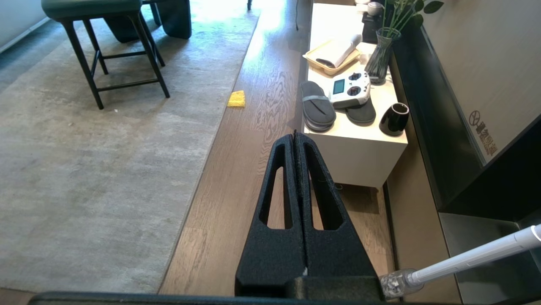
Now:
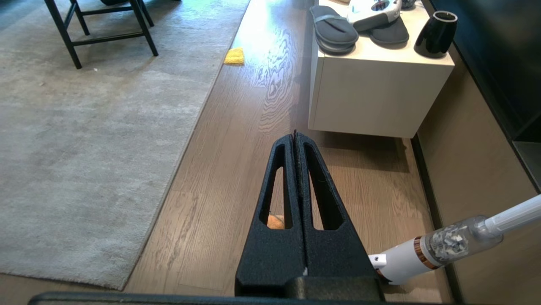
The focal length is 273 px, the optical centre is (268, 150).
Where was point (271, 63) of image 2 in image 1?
[268, 106]
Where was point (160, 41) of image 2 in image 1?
[171, 82]
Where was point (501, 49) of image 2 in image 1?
[439, 136]
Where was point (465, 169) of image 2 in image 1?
[413, 222]
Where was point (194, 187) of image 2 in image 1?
[203, 224]
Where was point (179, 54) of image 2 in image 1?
[188, 96]
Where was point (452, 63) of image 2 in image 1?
[406, 141]
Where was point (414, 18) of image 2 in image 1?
[383, 93]
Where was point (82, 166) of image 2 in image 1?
[110, 204]
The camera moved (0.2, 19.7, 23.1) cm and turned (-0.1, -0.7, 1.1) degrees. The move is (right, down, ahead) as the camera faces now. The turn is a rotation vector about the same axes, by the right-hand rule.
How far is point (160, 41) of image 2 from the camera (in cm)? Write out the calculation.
Same point in image 1: (171, 82)
Lens distortion: small
With the camera's turn undone = (171, 82) rotated by (0.1, 0.7, -1.1) degrees = (173, 84)
Parallax in y = 84 - 41 = 43 px
Pixels from centre = 84 - 150 = -66 px
Depth = (focal length × move down - pixels from centre × move ahead) / parallax = (273 × 19.7 - (-66) × 23.1) / 43 = (5378.1 - (-1524.6)) / 43 = 6902.7 / 43 = 160.5 cm
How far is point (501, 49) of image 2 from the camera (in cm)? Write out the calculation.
Same point in image 1: (439, 136)
Lens distortion: too large to triangulate
Depth ≈ 67.8 cm
